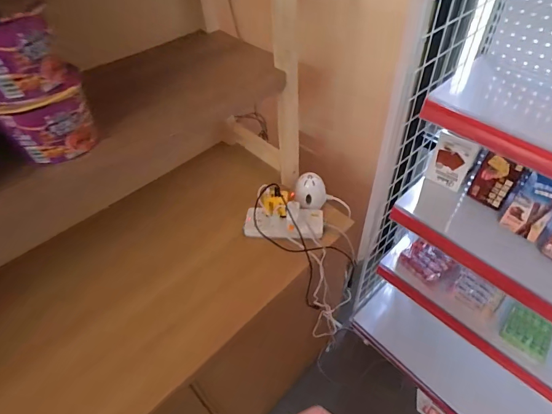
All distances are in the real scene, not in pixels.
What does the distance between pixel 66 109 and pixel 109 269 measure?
39.9 centimetres

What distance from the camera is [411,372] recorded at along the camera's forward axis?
1278 millimetres

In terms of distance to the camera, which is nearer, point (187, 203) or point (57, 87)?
point (57, 87)

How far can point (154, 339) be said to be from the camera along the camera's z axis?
0.75 m

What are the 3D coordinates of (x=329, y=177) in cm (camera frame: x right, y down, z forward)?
(19.4, -10.6, 127.5)

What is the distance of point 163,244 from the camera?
84.6 centimetres

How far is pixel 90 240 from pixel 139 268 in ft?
0.42

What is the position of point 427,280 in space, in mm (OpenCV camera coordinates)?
(431, 206, 1007)

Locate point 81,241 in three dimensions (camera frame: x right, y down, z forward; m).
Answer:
(-0.411, 0.072, 0.833)

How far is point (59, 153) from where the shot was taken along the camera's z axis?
54.1 cm

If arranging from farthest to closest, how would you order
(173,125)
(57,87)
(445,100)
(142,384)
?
(445,100) > (142,384) > (173,125) > (57,87)

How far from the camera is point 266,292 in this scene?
0.79 metres

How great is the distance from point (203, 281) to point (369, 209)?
0.72 meters

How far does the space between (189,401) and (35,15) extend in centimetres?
64.6

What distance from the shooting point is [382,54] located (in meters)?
1.05

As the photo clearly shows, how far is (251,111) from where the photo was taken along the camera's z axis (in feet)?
3.38

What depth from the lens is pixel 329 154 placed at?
1240 millimetres

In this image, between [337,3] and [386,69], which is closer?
[337,3]

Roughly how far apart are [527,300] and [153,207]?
86.5cm

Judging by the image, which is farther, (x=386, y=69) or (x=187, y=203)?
(x=386, y=69)

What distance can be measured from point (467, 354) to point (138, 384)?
3.467ft

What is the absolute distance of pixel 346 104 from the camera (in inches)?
45.24

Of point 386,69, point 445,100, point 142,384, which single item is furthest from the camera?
point 386,69
